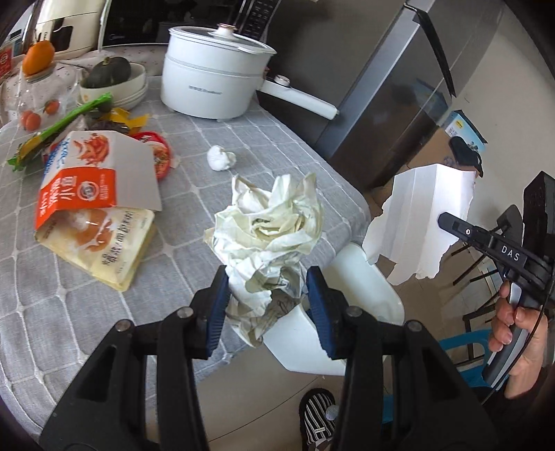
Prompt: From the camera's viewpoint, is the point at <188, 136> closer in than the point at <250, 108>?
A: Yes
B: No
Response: A

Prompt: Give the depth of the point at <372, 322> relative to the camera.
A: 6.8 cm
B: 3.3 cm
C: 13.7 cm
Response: A

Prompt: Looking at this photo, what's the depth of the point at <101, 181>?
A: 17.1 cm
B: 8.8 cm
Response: A

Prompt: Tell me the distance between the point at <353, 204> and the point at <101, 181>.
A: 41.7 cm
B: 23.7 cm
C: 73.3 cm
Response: A

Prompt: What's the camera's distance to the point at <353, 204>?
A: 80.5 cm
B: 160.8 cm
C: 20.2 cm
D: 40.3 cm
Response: D

